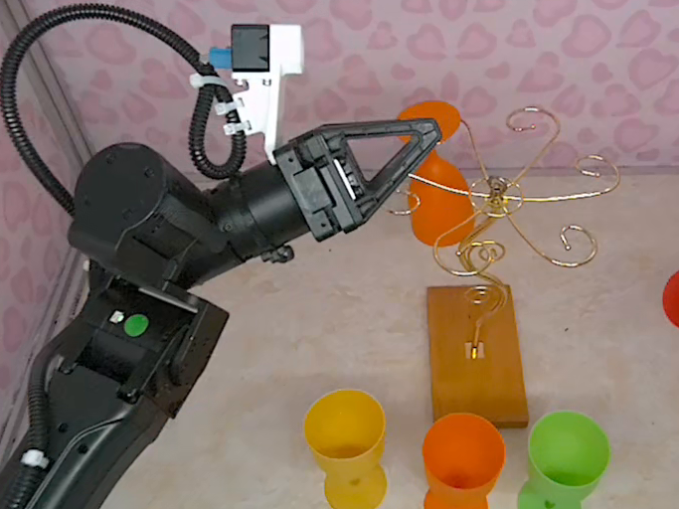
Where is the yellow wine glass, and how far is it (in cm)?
(346, 430), 83.6 cm
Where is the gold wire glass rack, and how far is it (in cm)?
(503, 196), 76.8 cm
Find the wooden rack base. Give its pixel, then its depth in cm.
(475, 370), 99.0 cm
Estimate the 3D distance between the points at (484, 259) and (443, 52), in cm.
39.1
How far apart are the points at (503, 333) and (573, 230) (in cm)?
34.2
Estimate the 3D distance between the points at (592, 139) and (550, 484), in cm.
65.1
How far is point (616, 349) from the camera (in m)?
1.025
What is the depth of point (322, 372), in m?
1.002
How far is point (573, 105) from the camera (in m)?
1.167
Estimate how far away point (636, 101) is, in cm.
116.6
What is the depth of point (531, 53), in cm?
109.1
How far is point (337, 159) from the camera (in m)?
0.459
